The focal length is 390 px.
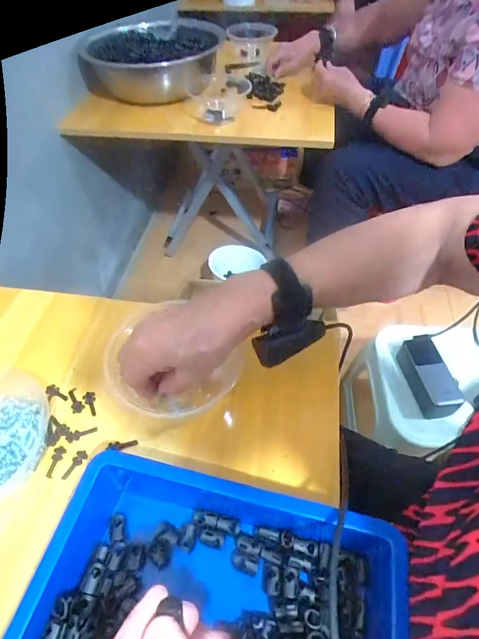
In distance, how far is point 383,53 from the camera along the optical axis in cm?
118.2

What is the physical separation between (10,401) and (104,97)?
2.756ft

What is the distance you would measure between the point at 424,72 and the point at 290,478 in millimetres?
861

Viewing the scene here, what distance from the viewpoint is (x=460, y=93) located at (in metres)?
0.689

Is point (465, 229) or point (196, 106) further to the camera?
point (196, 106)

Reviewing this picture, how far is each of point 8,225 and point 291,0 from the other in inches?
47.49

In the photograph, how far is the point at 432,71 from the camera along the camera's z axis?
0.746 m

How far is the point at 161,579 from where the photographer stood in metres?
0.308

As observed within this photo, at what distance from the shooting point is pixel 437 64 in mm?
732

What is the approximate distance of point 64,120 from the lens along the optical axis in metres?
0.861

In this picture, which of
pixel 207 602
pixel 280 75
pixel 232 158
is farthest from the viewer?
pixel 232 158

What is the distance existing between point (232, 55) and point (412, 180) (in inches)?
27.84

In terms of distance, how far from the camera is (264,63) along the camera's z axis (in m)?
1.190

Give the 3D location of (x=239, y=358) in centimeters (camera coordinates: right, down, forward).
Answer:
(0.0, 4.2, 41.2)

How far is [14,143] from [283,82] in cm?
64.7

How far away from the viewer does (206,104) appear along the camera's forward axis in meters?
0.865

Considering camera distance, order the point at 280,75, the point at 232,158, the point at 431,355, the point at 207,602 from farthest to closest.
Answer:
the point at 232,158, the point at 280,75, the point at 431,355, the point at 207,602

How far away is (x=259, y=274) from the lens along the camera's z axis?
0.356 metres

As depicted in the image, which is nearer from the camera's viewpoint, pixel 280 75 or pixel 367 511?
pixel 367 511

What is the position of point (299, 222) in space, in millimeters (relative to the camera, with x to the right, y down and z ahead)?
(232, -375, 1484)

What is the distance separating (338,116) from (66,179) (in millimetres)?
658

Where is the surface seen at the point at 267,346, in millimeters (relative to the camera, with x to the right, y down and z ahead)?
(27, 26, 368)

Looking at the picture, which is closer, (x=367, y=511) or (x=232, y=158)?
(x=367, y=511)
